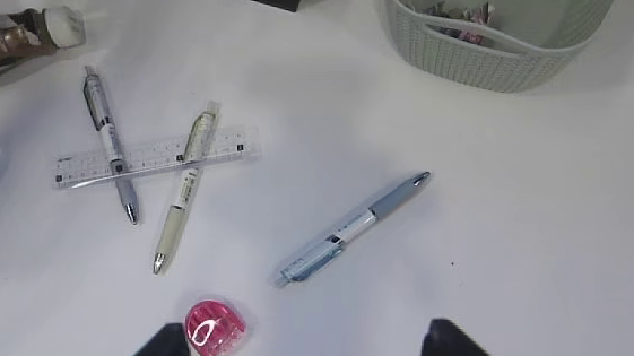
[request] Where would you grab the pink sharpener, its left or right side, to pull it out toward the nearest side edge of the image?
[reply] left
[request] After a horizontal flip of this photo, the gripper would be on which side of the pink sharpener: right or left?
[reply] left
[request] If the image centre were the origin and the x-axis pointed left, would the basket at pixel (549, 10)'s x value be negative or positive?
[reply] negative
